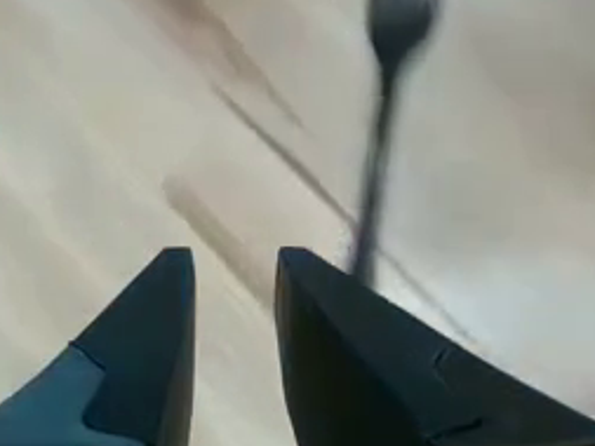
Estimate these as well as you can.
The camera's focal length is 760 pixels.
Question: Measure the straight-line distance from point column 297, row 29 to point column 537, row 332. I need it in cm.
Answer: roughly 12.5 cm

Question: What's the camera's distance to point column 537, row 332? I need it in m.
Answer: Around 0.251 m.

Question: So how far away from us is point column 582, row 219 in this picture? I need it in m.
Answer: 0.244 m.

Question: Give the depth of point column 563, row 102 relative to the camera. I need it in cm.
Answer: Around 24.2 cm.

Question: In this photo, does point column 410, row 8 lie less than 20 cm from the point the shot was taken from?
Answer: no

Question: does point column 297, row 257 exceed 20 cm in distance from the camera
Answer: no

